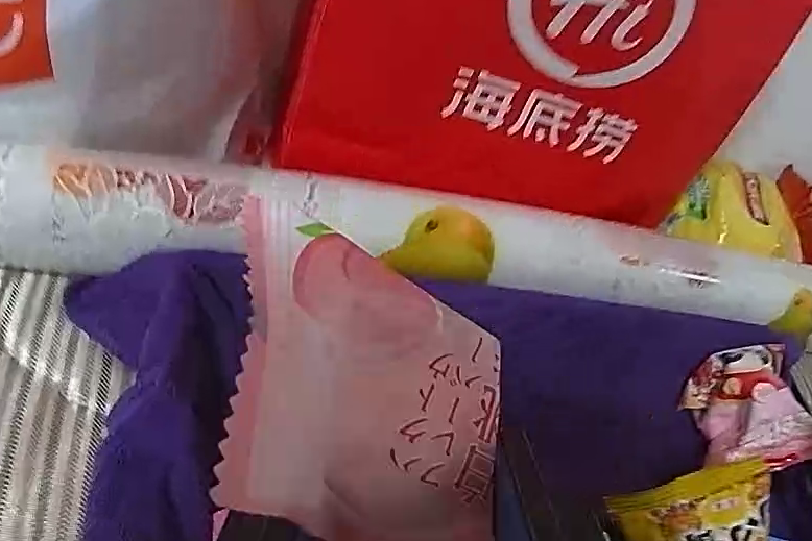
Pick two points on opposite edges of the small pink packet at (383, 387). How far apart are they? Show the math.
Actual span ≈ 4.3 cm
Edge pixels: (240, 372), (498, 400)
Apparent span = √((498 - 240)² + (400 - 372)²) = 260 px
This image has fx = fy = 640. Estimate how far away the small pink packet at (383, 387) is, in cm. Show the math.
Distance = focal length × actual span / apparent span = 640 × 4.3 / 260 = 10.6 cm
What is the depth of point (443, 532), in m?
0.098
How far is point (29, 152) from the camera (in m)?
0.211
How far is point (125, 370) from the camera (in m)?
0.231
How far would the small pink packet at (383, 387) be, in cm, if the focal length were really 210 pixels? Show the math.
Distance = focal length × actual span / apparent span = 210 × 4.3 / 260 = 3.5 cm
